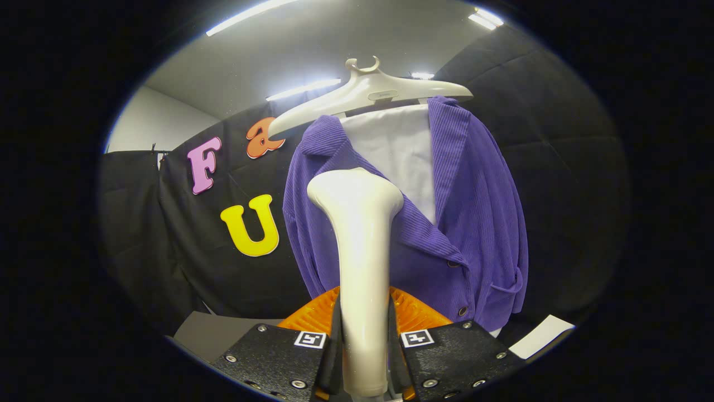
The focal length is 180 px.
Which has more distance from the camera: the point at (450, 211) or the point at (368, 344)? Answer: point at (450, 211)
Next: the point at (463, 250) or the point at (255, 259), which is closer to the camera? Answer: point at (463, 250)
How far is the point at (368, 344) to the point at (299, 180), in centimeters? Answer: 22.0
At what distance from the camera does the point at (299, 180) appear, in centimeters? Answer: 23.0
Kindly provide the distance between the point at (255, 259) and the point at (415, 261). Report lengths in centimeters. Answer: 82.1
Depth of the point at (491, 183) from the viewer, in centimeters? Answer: 21.6
